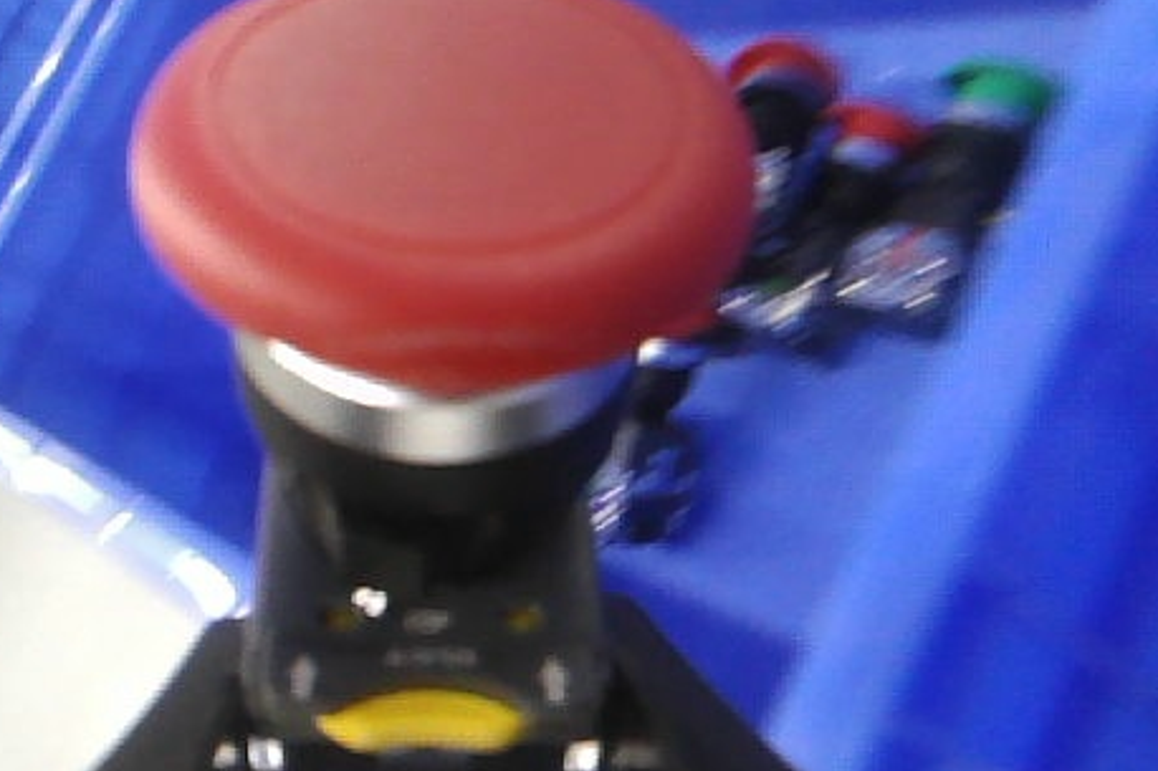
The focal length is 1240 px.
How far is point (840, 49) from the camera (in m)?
0.449
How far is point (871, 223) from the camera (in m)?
0.370
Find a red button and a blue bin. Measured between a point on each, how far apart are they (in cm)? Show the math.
Red button: at (448, 175), depth: about 7.1 cm
Blue bin: at (944, 572), depth: about 17.1 cm
Gap across the image: about 8.2 cm
Depth gap = 17.1 - 7.1 = 10.0 cm
Distance = sqrt(gap across the image^2 + depth gap^2) = sqrt(8.2^2 + 10.0^2) = 12.9 cm
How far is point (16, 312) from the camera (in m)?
0.508
